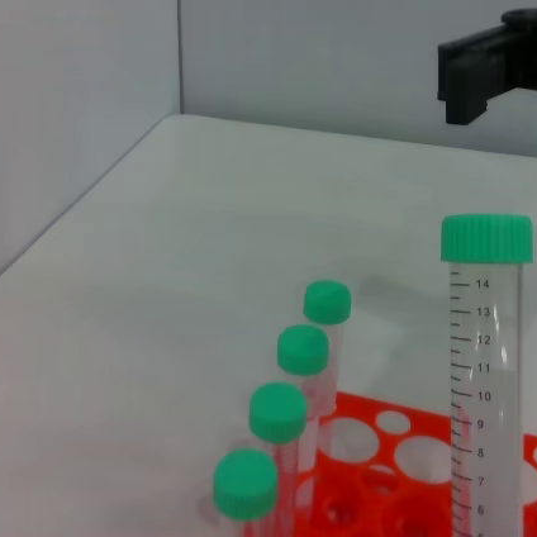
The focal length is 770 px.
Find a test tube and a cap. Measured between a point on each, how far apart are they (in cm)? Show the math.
Test tube: at (279, 404), depth ~ 27.7 cm
Cap: at (246, 476), depth ~ 24.8 cm
Offset across the image ~ 1.9 cm
Depth offset = 27.7 - 24.8 = 2.9 cm
Straight-line distance = sqrt(offset across the image**2 + depth offset**2) = sqrt(1.9**2 + 2.9**2) = 3.5 cm
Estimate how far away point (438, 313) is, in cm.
53.3
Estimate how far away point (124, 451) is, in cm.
40.9
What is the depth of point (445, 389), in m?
0.47
